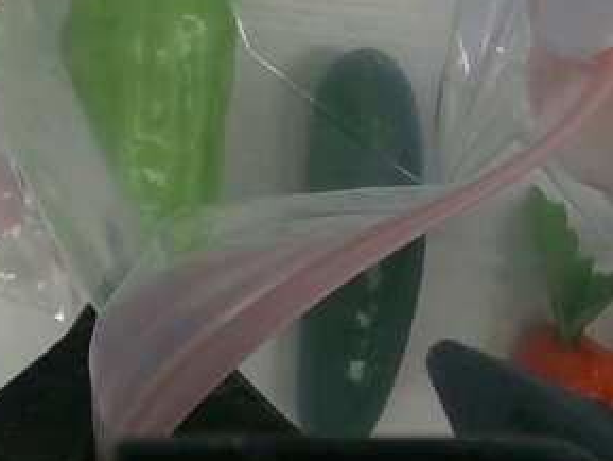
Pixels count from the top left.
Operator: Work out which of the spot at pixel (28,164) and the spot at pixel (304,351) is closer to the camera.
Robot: spot at pixel (28,164)
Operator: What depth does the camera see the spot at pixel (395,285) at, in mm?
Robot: 332
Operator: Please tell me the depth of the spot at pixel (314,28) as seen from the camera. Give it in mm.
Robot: 332
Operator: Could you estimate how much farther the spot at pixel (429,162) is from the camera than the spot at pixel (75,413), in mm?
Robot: 276
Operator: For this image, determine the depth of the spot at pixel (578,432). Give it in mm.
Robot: 204
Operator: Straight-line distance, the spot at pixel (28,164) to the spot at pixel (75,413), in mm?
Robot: 206
